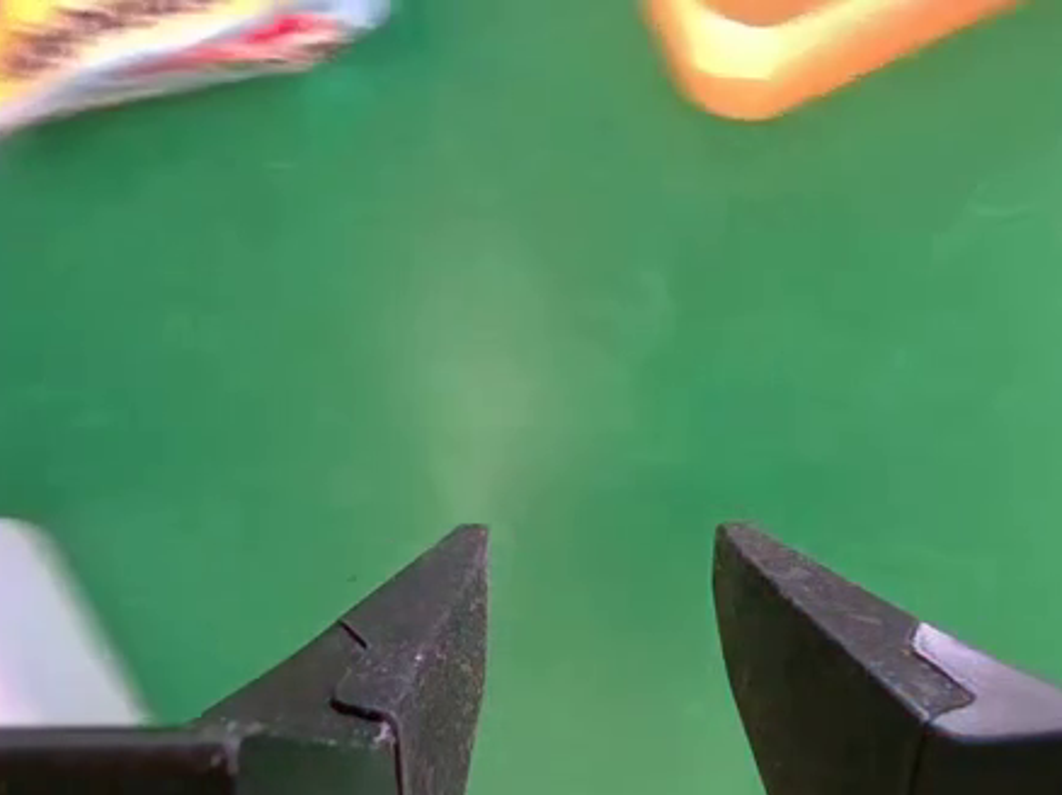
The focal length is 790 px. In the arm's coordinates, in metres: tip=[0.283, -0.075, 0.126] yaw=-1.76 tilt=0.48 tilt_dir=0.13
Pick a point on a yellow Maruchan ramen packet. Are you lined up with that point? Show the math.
Yellow Maruchan ramen packet: at (30, 59)
Spot straight below the gripper: (652, 540)
Error right in the picture ≈ -0.189 m
Error up in the picture ≈ 0.148 m
Picture right, in the arm's axes = (cos(yaw), sin(yaw)) = (cos(-1.76), sin(-1.76)) = (-0.188, -0.982)
Picture up, in the arm's axes = (-sin(yaw), cos(yaw)) = (0.982, -0.188)
Move = error right × picture right + error up × picture up = -0.189 × (-0.188, -0.982) + 0.148 × (0.982, -0.188) = (0.181, 0.158) m
New position = tip + move = (0.283, -0.075) + (0.181, 0.158) = (0.464, 0.083) m
Length of the move = √(0.181² + 0.158²) = 0.240 m
Lined up (within 0.02 m)? 0.240 ≥ 0.02, so no
